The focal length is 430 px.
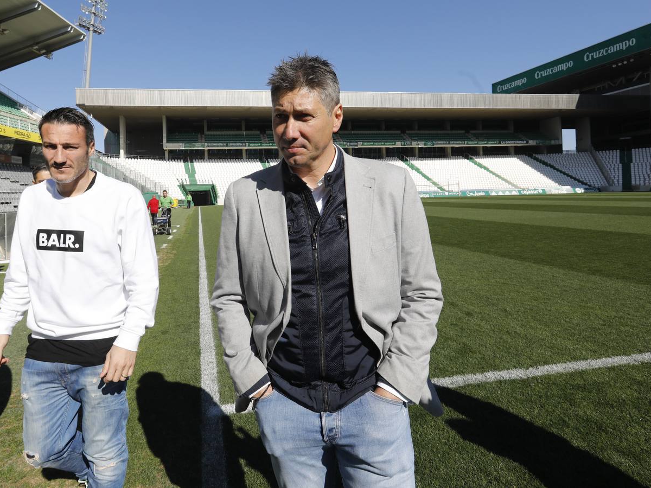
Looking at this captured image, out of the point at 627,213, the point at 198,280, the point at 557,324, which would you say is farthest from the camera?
the point at 627,213

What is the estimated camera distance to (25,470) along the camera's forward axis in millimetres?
2556

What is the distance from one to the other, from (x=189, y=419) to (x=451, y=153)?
179ft

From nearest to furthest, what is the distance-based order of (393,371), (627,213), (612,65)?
(393,371)
(627,213)
(612,65)

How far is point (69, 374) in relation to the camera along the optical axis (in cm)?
192

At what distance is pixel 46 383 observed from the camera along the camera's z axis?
75.2 inches

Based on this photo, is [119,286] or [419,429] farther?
[419,429]

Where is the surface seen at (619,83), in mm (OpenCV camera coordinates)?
(32542, -17856, 48556)

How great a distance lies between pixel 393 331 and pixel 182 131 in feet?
167

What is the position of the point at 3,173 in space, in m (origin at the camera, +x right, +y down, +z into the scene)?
(-18.64, -4.07, 24.03)

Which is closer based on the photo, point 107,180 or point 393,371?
point 393,371

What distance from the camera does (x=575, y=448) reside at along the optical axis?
2617 mm

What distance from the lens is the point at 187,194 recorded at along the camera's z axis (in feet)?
128

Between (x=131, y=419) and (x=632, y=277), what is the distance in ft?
23.1

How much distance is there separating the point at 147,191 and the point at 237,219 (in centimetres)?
3468

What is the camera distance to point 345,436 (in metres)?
1.42

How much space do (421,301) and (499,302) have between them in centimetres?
467

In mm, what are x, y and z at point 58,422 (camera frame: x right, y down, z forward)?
(-1275, 854, 1994)

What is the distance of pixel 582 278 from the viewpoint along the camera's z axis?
668cm

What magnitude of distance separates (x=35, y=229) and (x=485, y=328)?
4.32m

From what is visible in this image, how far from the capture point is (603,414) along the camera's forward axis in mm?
2947

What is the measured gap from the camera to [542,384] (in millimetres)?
3432
